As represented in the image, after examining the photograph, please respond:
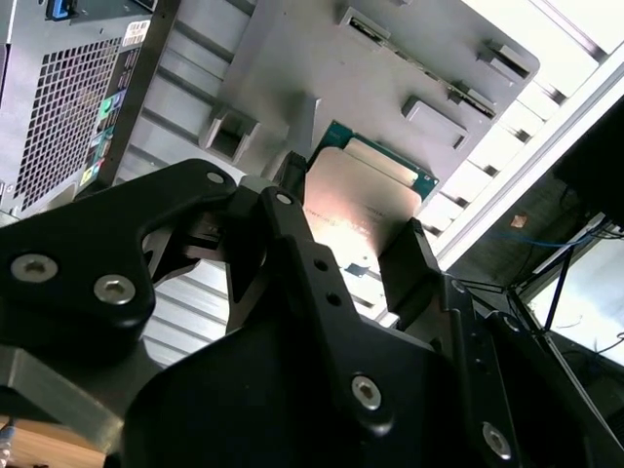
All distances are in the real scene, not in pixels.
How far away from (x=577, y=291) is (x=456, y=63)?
53.43 inches

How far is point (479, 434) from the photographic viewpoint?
0.221 ft

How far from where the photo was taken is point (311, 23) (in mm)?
294

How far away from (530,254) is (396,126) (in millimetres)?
1311

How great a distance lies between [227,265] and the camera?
11.3 cm

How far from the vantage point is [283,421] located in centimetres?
6.1

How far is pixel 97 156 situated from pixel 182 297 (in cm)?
19.2

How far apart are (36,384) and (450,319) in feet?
0.29

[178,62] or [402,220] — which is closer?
[402,220]

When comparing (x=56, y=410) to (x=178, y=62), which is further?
(x=178, y=62)

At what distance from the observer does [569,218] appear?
4.298ft

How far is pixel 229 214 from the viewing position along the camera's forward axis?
0.346 feet

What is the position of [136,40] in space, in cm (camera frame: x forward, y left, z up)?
(27.9, 12.8, 14.0)

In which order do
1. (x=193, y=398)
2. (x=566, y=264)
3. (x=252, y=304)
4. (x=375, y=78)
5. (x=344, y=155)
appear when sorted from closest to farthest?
(x=193, y=398)
(x=252, y=304)
(x=344, y=155)
(x=375, y=78)
(x=566, y=264)

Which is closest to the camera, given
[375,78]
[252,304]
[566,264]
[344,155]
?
[252,304]

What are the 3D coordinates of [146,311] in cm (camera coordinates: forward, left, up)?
(6.5, 2.8, -1.4)

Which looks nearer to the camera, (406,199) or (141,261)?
(141,261)

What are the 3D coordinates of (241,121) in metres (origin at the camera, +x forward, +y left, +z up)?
(0.331, 0.060, 0.095)

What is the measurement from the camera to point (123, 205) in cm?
8.3

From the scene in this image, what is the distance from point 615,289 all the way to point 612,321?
0.17m

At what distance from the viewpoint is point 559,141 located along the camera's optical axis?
1.135 ft

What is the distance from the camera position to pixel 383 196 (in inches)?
5.75
